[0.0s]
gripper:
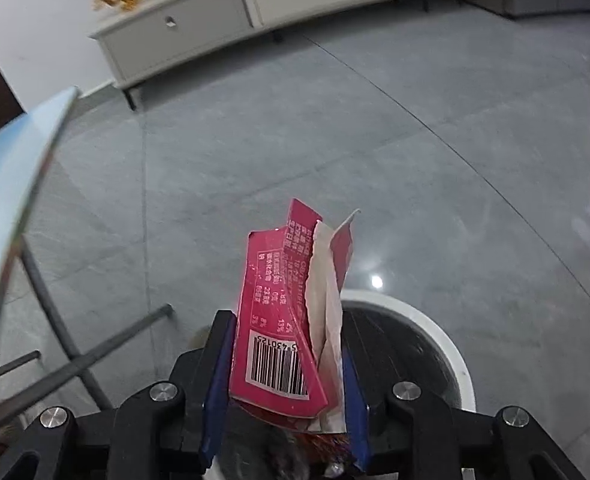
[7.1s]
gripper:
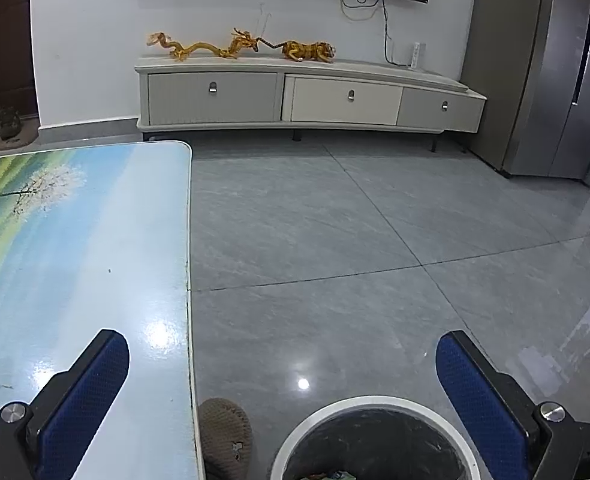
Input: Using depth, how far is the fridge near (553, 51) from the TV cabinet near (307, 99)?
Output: around 1.350 m
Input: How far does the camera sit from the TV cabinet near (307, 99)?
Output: around 1.595 m
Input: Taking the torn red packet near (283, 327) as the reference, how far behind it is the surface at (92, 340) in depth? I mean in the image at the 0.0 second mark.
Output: around 0.614 m
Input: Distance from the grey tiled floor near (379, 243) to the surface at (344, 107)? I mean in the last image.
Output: around 0.804 m
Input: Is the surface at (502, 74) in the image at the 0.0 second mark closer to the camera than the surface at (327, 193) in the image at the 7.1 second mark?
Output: yes
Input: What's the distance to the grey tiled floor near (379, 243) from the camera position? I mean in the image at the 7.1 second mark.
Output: around 1.179 m
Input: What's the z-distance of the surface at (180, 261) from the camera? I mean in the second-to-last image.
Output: around 0.812 m
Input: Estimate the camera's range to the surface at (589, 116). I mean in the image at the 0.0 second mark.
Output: around 0.836 m
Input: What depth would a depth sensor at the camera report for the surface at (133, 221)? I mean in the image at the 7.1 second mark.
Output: around 0.341 m
